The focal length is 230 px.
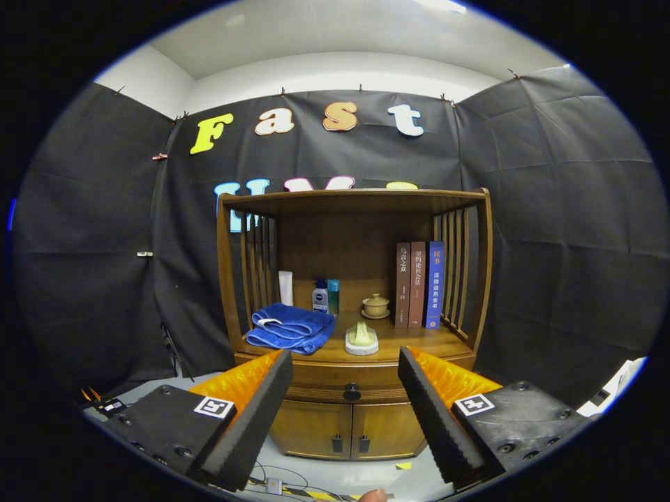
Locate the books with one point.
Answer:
[418,284]

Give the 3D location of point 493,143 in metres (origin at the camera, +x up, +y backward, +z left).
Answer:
(0.711, -0.912, -0.869)

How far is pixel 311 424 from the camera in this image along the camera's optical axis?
0.438 meters

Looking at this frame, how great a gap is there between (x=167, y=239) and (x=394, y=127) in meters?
1.579

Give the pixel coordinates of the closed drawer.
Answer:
(352,383)

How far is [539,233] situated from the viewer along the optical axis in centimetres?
66.9

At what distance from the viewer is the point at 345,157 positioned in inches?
45.97

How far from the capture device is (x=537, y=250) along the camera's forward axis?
68.1 centimetres

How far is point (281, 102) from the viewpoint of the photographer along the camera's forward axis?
1.208 meters

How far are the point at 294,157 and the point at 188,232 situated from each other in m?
0.773

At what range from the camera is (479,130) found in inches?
39.24

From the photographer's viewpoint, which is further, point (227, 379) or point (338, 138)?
point (338, 138)

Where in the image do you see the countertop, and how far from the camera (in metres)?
(410,339), 0.508 metres

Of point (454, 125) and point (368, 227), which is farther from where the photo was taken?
point (454, 125)

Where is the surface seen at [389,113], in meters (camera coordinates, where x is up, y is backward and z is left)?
(1.028, -1.192, -0.337)

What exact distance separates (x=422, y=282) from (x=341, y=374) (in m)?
0.343

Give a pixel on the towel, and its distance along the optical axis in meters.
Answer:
(290, 327), 0.504 meters

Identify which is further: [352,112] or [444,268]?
[352,112]

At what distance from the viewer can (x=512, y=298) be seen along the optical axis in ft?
2.588

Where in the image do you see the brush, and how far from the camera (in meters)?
(361, 339), 0.457 meters

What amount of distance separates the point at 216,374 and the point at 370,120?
2.089 metres

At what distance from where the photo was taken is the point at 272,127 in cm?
119.0
